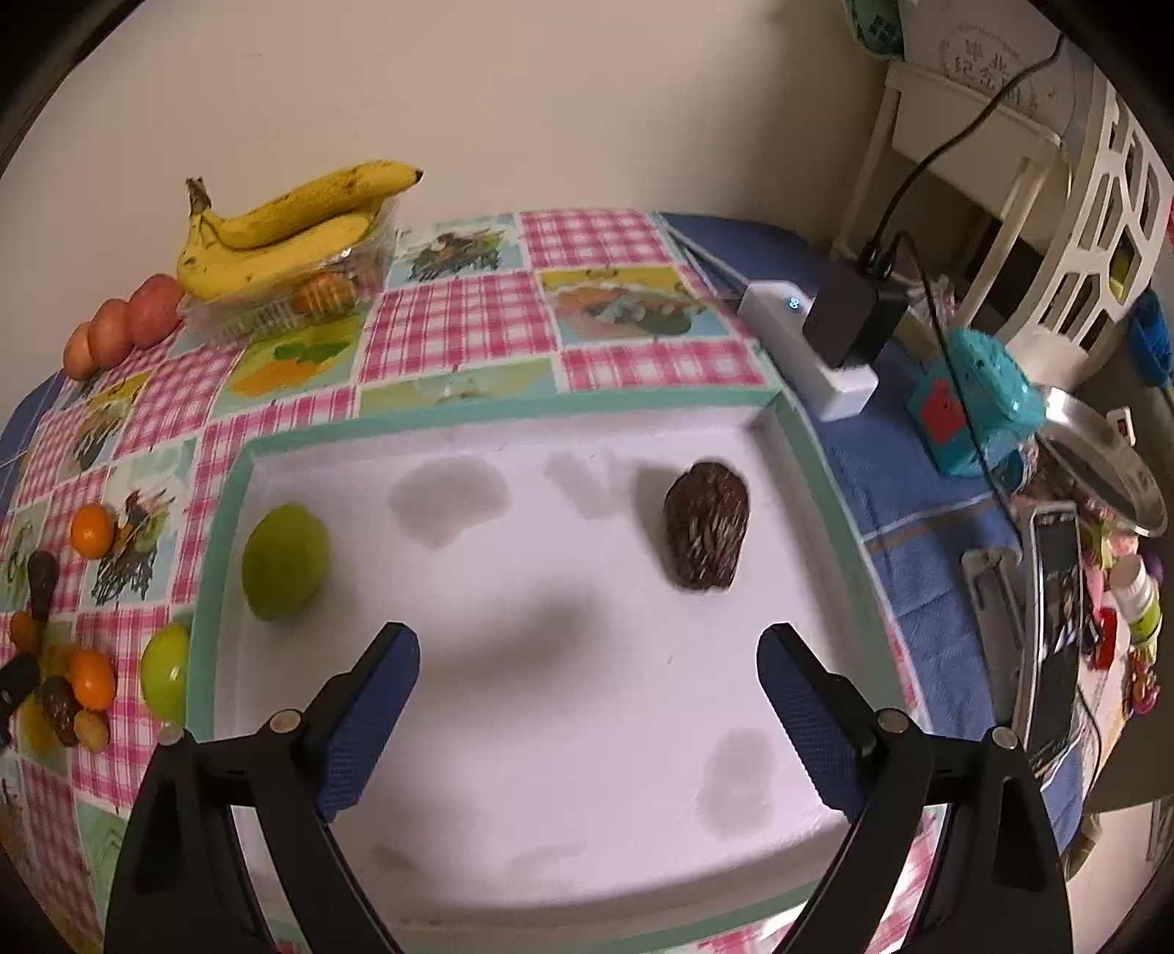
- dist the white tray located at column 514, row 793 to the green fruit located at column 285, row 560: 0.13 meters
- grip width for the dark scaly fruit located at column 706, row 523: 0.04 meters
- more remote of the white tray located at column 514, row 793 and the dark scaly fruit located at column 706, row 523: the dark scaly fruit
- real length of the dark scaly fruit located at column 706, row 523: 0.05 meters
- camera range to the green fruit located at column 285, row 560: 0.15 meters
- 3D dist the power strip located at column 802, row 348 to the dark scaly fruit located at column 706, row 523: 0.16 meters
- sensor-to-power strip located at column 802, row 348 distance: 0.25 meters
